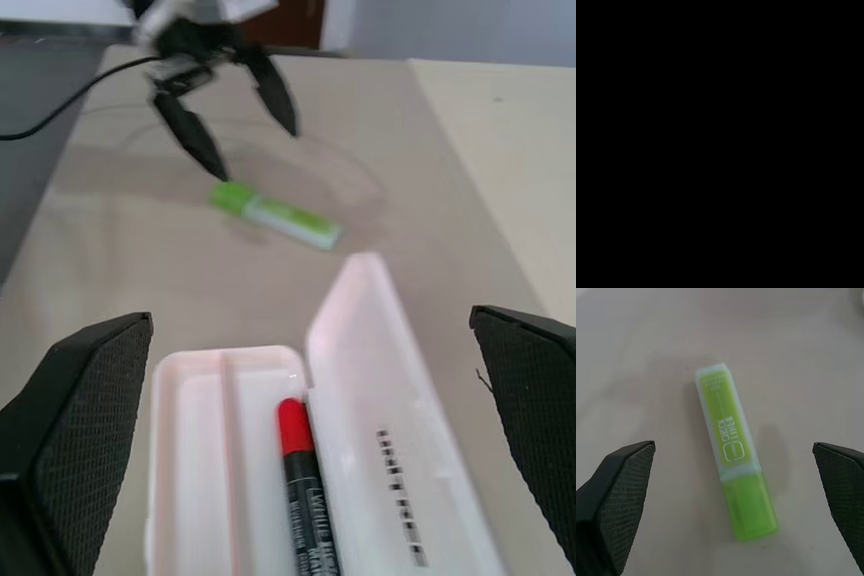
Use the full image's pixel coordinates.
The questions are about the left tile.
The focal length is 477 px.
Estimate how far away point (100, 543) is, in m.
0.070
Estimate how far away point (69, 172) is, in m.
0.391
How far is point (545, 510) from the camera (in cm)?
7.6
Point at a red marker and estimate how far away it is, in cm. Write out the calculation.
Location: (303, 482)
Endpoints: (286, 491), (322, 485)
Apparent span = sqrt((322 - 286)^2 + (491 - 485)^2) = 36 px
Actual span: about 1.7 cm
Distance = focal length * actual span / apparent span = 477 * 1.7 / 36 = 22.5 cm
